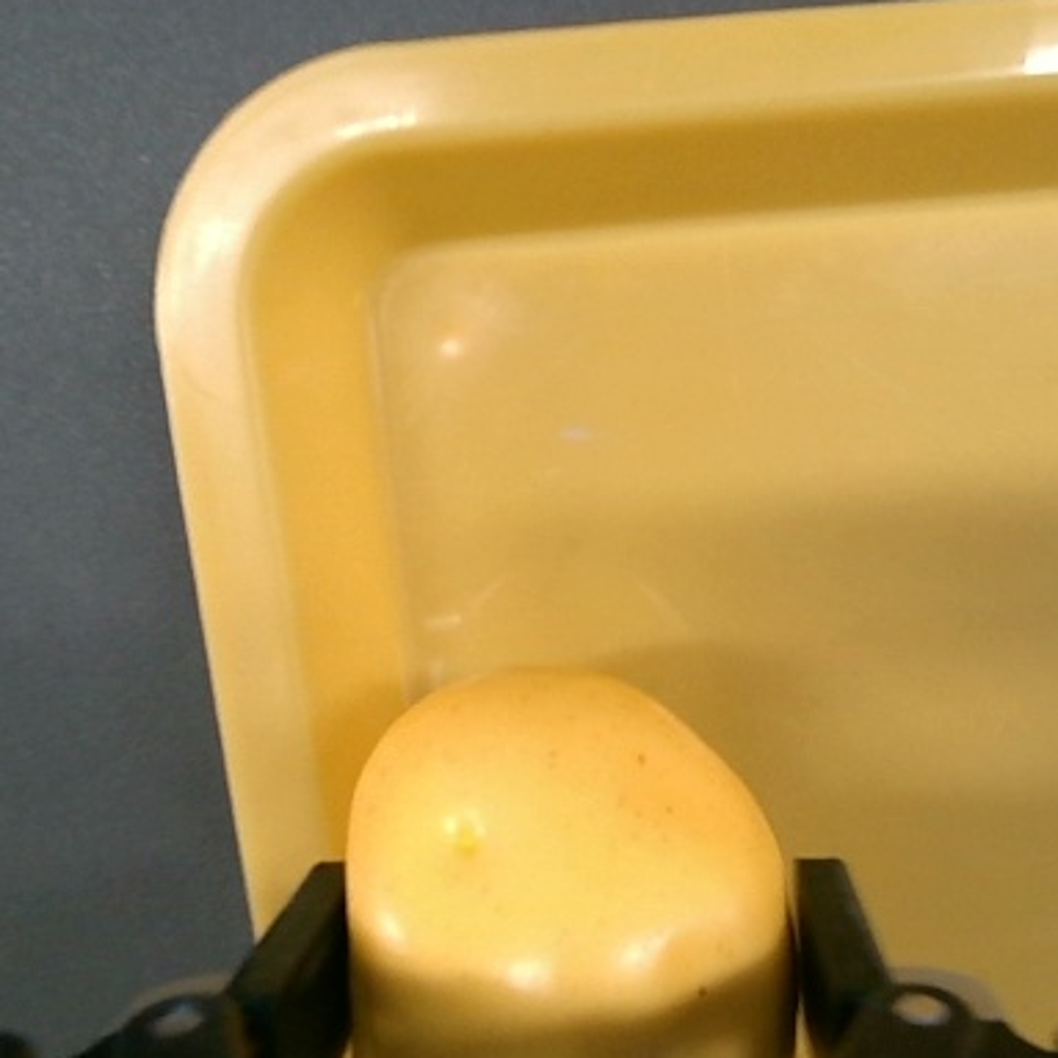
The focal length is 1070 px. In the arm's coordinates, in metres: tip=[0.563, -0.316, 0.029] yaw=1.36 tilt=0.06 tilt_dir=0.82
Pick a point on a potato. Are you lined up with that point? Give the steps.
Potato: at (562, 843)
Where the gripper would land: (582, 955)
Error right in the picture ~ -0.002 m
Error up in the picture ~ 0.027 m
Picture right, in the arm's axes = (cos(yaw), sin(yaw)) = (cos(1.36), sin(1.36)) = (0.209, 0.978)
Picture up, in the arm's axes = (-sin(yaw), cos(yaw)) = (-0.978, 0.209)
Move = error right * picture right + error up * picture up = -0.002 * (0.209, 0.978) + 0.027 * (-0.978, 0.209) = (-0.027, 0.004) m
Target = tip + move = (0.563, -0.316) + (-0.027, 0.004) = (0.536, -0.312) m
Length of the move = sqrt((-0.027)**2 + 0.004**2) = 0.027 m
Lined up (within 0.02 m)? 0.027 >= 0.02, so no
